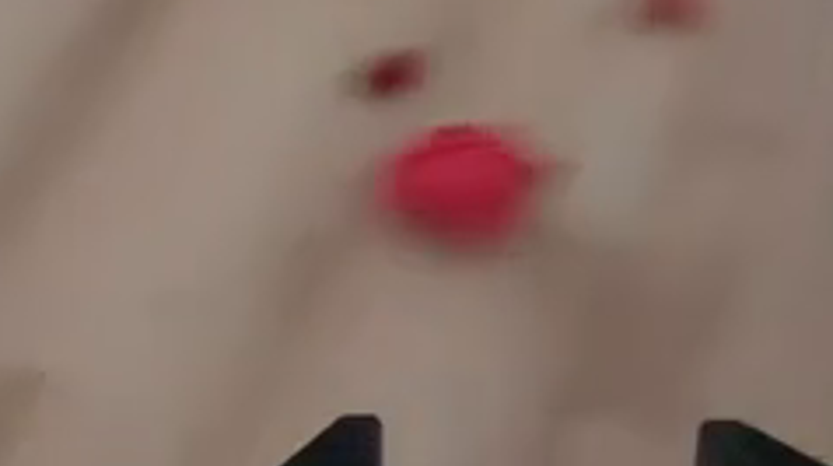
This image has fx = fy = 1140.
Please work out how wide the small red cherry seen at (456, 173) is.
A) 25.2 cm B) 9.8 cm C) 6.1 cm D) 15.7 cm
C
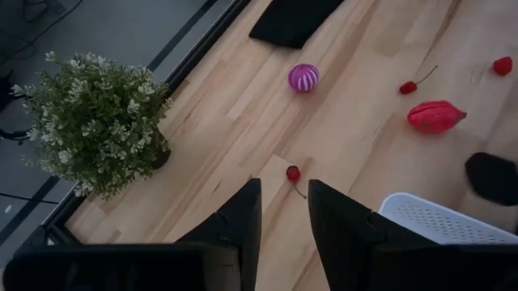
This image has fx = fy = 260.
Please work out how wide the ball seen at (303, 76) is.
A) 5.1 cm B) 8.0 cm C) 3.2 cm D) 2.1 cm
A
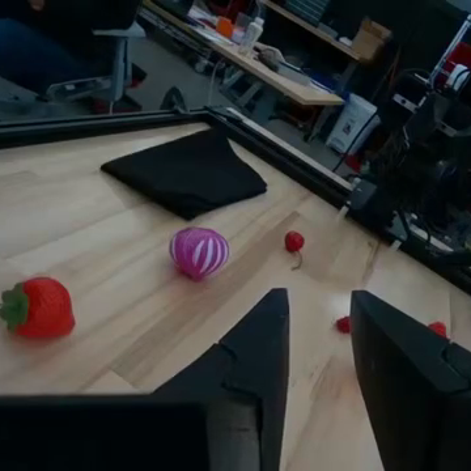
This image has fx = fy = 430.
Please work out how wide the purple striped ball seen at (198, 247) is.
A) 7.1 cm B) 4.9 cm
B
